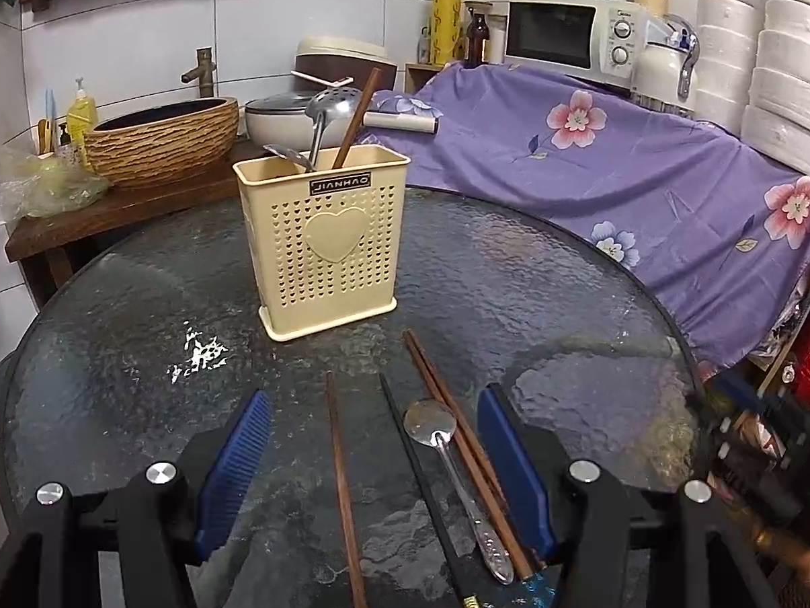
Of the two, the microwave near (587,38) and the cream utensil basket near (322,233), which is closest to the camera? the cream utensil basket
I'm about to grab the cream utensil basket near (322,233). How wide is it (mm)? about 137 millimeters
